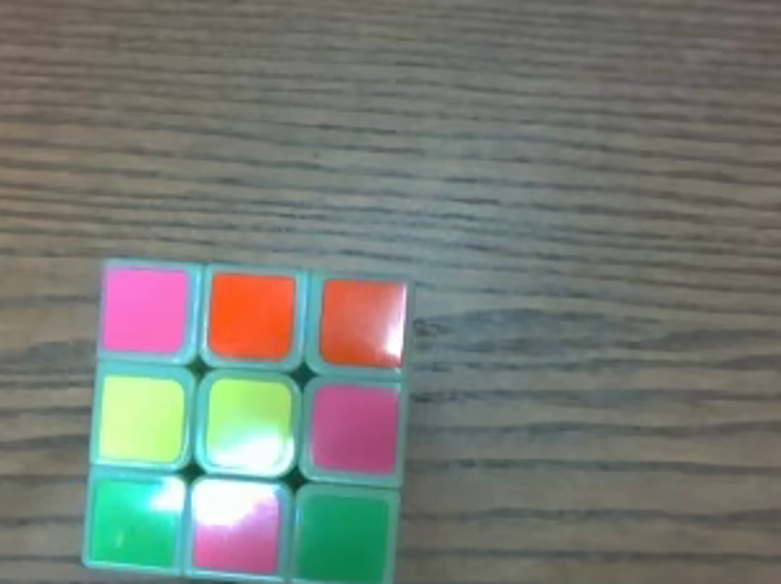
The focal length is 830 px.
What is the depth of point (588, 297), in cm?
19.6
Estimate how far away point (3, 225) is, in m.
0.204
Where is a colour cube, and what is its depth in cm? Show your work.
Pixel: (253, 353)
Edges: (92, 412), (405, 437)
Span in pixels = √((405 - 92)² + (437 - 412)²) = 314 px
Real span ≈ 5.5 cm
Distance = focal length × real span / span in pixels = 830 × 5.5 / 314 = 14.5 cm
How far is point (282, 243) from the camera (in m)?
0.200
